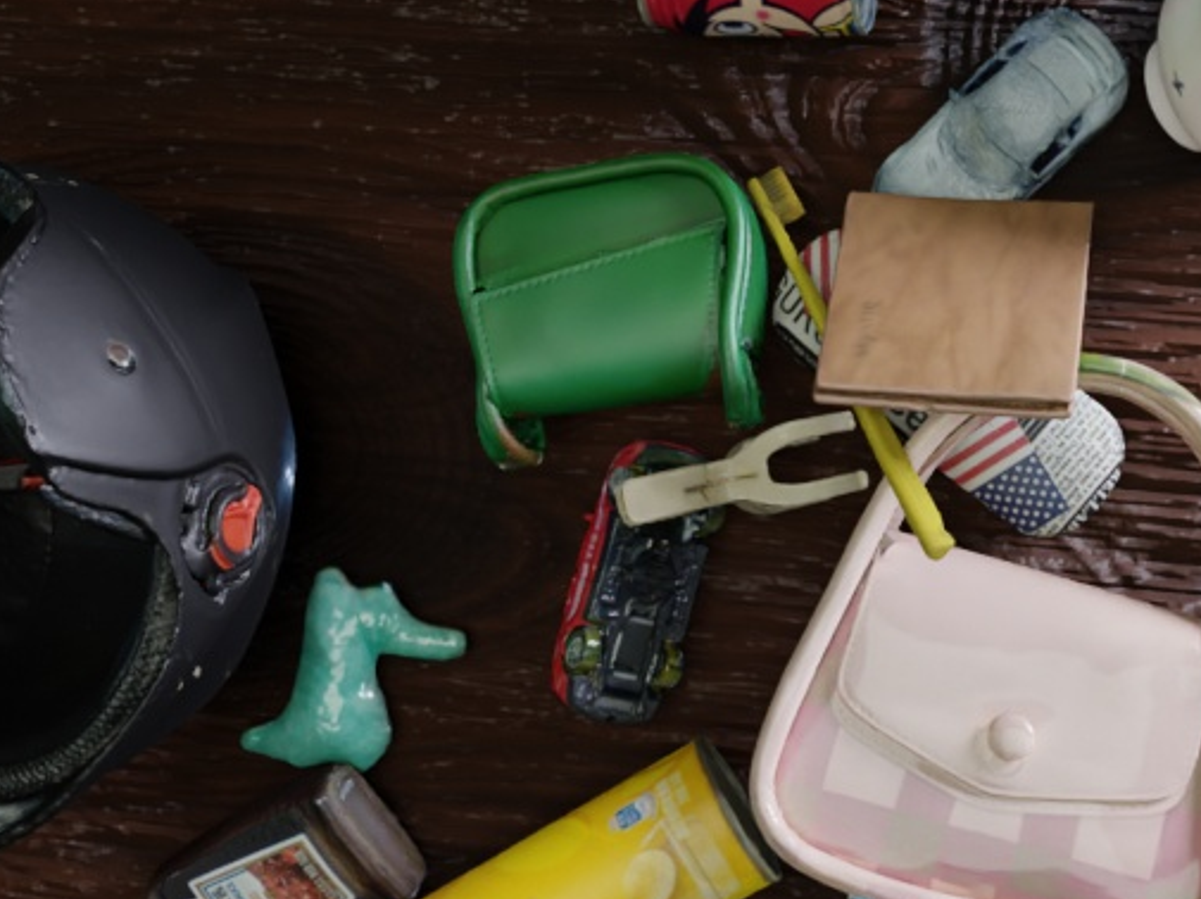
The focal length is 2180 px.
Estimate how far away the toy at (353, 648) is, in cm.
96.0
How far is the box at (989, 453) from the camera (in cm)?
90.7
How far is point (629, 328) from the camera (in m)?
0.870
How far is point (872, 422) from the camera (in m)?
0.862
